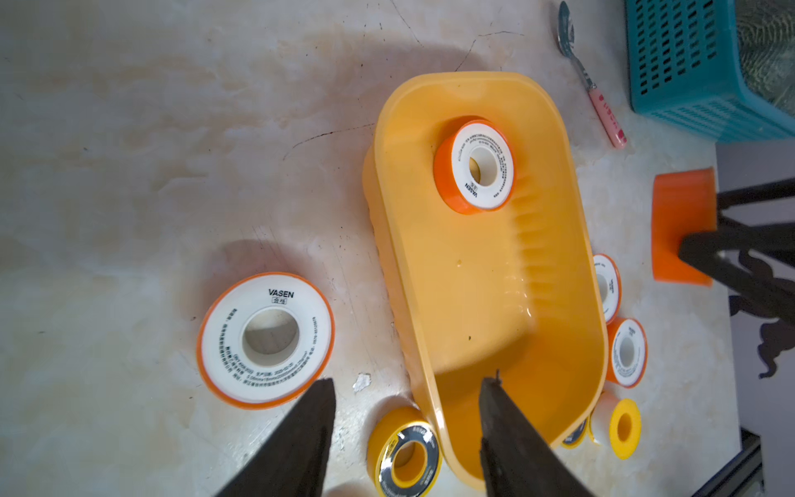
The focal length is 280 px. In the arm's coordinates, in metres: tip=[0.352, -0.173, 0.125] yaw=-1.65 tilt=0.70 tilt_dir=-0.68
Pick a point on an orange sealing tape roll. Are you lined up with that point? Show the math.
Orange sealing tape roll: at (627, 349)
Spot straight below the gripper: (333, 330)
Gap right in the image ≈ 0.324 m
Gap up in the image ≈ -0.047 m
Image right, in the arm's axes = (cos(yaw), sin(yaw)) = (cos(-1.65), sin(-1.65)) = (-0.079, -0.997)
Image up, in the arm's axes = (-sin(yaw), cos(yaw)) = (0.997, -0.079)
Move = gap right * image right + gap up * image up = 0.324 * (-0.079, -0.997) + (-0.047) * (0.997, -0.079) = (-0.072, -0.319) m
Target = tip + move = (0.352, -0.173) + (-0.072, -0.319) = (0.280, -0.492) m
Distance to move = sqrt((-0.072)^2 + (-0.319)^2) = 0.327 m
Lined up (within 0.02 m)? 0.327 >= 0.02, so no
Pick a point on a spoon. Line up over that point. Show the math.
Spoon: at (614, 130)
Spot straight below the gripper: (333, 330)
Gap right in the image ≈ 0.330 m
Gap up in the image ≈ 0.193 m
Image right, in the arm's axes = (cos(yaw), sin(yaw)) = (cos(-1.65), sin(-1.65)) = (-0.079, -0.997)
Image up, in the arm's axes = (-sin(yaw), cos(yaw)) = (0.997, -0.079)
Move = gap right * image right + gap up * image up = 0.330 * (-0.079, -0.997) + 0.193 * (0.997, -0.079) = (0.166, -0.344) m
Target = tip + move = (0.352, -0.173) + (0.166, -0.344) = (0.518, -0.517) m
Distance to move = sqrt(0.166^2 + (-0.344)^2) = 0.382 m
Lined up to begin with (within 0.02 m)? 0.382 >= 0.02, so no
